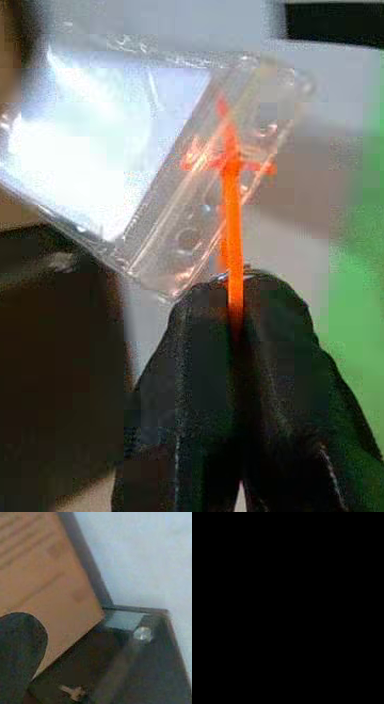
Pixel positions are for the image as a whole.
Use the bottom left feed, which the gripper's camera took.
Distance, point <185, 594> to point <185, 662>, in inches?
=> About 7.2 inches
Not the pixel distance, the real one: how far is point <172, 557> from point <23, 518>, in inches?
=> About 8.6 inches
point <29, 659> vs point <172, 557>, which is further away
=> Point <172, 557>
Which is nearer in depth, point <185, 662> or point <53, 617>?
=> Point <53, 617>
Estimate the distance that separates point <95, 599> and point <29, 659>. Use inches.
=> About 18.5 inches
